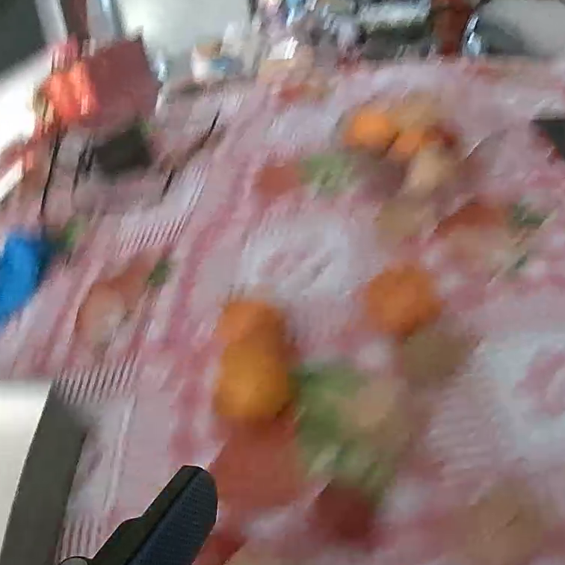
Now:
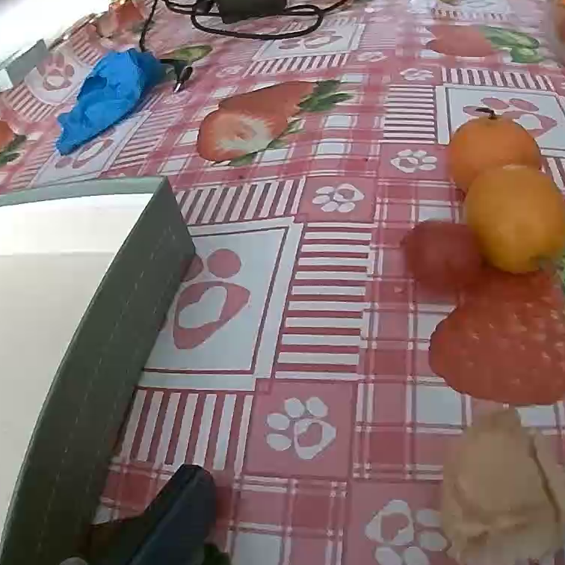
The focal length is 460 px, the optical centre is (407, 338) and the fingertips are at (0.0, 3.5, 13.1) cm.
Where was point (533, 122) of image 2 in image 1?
[311, 266]
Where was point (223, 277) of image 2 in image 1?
[91, 445]
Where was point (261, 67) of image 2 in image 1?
[121, 244]
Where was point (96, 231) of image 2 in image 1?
[15, 420]
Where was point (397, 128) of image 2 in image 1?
[203, 300]
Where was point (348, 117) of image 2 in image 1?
[171, 295]
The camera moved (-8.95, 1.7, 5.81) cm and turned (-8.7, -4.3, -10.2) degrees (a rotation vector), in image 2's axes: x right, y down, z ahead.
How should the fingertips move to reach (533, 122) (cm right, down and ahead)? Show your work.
Match in image 1: (311, 266)
Lens distortion: too large to triangulate
Depth by eye: about 21.0 cm
Right of the camera: about 6.4 cm
Down from the camera: about -11.0 cm
Offset = (right, down, depth) - fingertips = (6.4, -11.0, 21.0) - (0.0, 3.5, 13.1) = (6.4, -14.5, 7.9) cm
Would closing now pinch that exact spot? no
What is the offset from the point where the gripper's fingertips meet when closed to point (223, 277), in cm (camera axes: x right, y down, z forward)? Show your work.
Match in image 1: (91, 445)
Lens distortion: too large to triangulate
Depth by eye: about 15.2 cm
Right of the camera: about -6.5 cm
Down from the camera: about -2.1 cm
Offset = (right, down, depth) - fingertips = (-6.5, -2.1, 15.2) - (0.0, 3.5, 13.1) = (-6.5, -5.6, 2.1) cm
Would closing now pinch that exact spot? no
